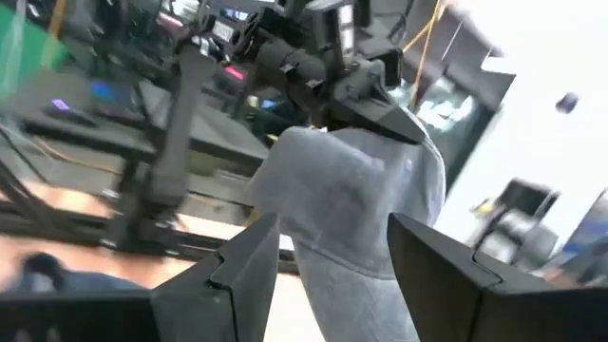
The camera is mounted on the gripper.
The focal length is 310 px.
Operator: Of the point at column 455, row 261 and the point at column 28, row 142, which has the smaller depth? Reply in plain English.
Robot: The point at column 455, row 261 is closer to the camera.
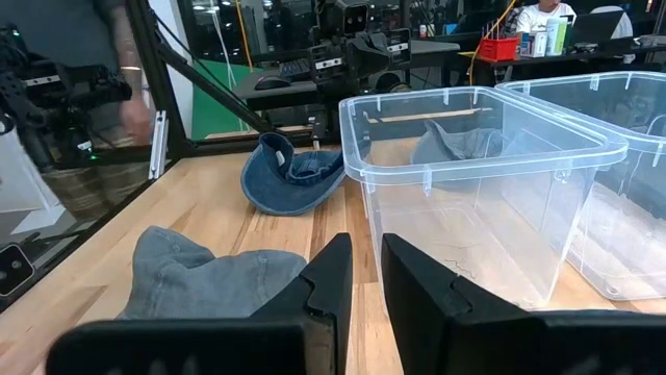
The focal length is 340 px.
Operator: Of the point at column 418, row 51 and the point at column 514, row 97, which has the smaller depth? Reply in plain English.
Robot: The point at column 514, row 97 is closer to the camera.
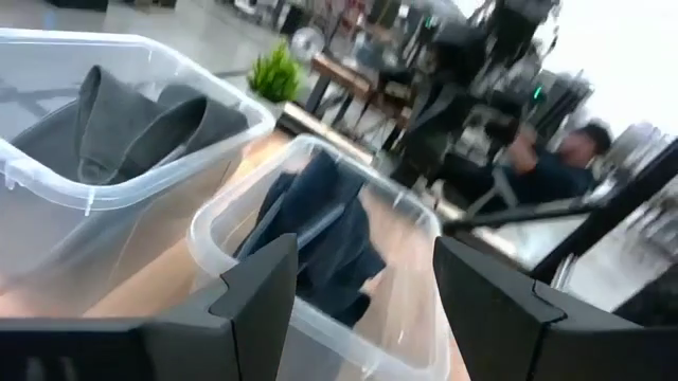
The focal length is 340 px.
Operator: Of the point at column 314, row 204 and the point at column 653, row 161, which has the smaller depth? Reply in plain English.
Robot: The point at column 314, row 204 is closer to the camera.
